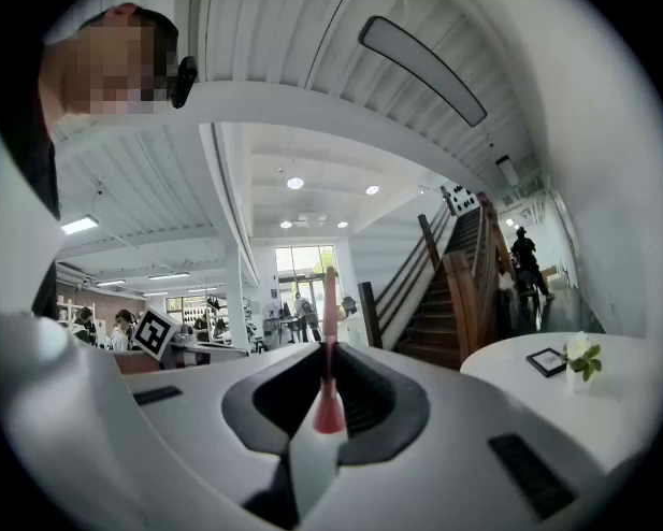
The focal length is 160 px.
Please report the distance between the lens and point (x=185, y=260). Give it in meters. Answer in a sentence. Point (x=185, y=260) has a depth from the camera of 3.411 m.
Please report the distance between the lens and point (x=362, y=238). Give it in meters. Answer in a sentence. Point (x=362, y=238) has a depth from the camera of 2.670 m.
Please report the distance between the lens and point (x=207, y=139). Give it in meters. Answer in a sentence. Point (x=207, y=139) has a depth from the camera of 0.933 m.
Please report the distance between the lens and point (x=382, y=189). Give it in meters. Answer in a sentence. Point (x=382, y=189) has a depth from the camera of 6.709 m.
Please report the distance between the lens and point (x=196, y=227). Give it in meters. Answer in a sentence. Point (x=196, y=227) has a depth from the camera of 2.217 m.
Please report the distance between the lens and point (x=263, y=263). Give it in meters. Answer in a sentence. Point (x=263, y=263) has a depth from the camera of 7.361 m.
